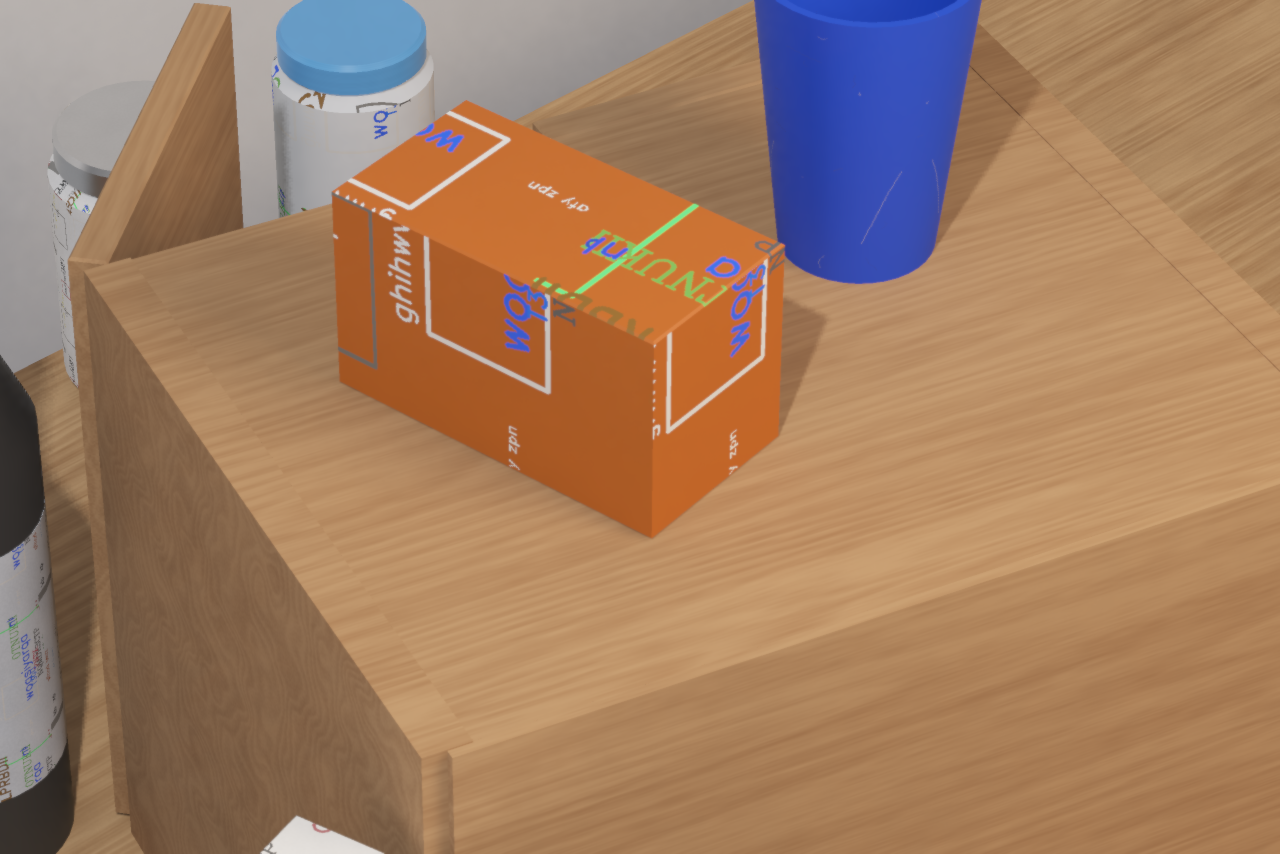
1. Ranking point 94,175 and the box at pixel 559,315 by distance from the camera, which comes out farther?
point 94,175
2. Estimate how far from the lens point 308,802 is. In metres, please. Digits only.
1.44
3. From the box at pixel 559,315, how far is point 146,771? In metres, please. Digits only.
0.33
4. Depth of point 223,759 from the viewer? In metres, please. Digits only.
1.52
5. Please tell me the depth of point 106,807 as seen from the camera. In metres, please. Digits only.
1.68
